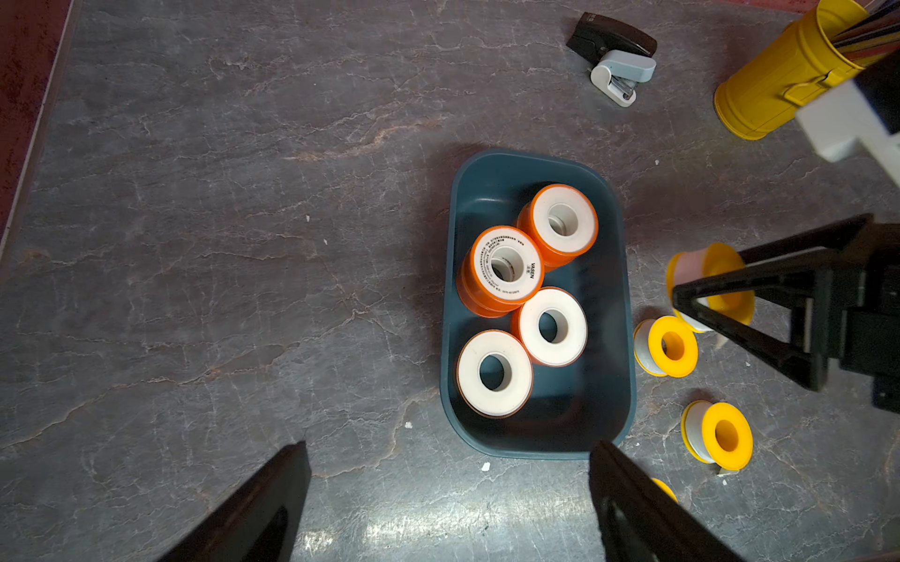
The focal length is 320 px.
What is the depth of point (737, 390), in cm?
35.1
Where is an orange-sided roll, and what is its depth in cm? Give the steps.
Position in the image: (558, 219)
Edge pixels: (539, 192), (580, 255)
Size in the image = √((580 - 539)² + (255 - 192)²) = 75 px
Real size ≈ 6.8 cm
Distance from the camera = focal length × real size / size in the image = 320 × 6.8 / 75 = 29.0 cm
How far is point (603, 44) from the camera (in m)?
0.402
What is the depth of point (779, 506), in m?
0.328
